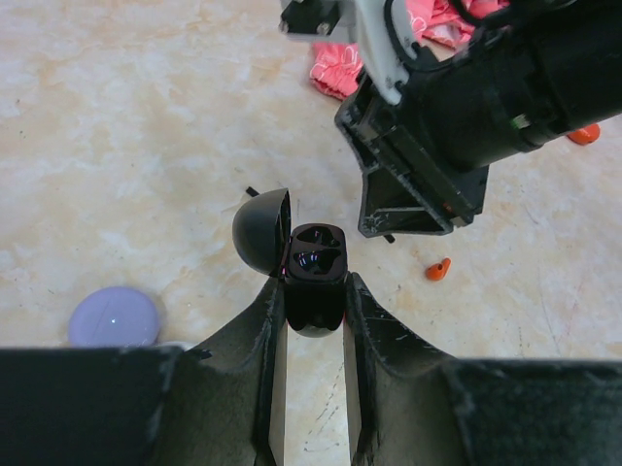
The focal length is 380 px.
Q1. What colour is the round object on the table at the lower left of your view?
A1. Purple

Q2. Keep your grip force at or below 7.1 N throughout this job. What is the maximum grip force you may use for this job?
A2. The maximum grip force is 7.1 N.

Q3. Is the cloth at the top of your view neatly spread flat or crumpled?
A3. Crumpled

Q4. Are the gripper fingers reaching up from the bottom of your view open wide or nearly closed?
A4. Nearly closed

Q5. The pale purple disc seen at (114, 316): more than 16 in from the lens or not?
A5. no

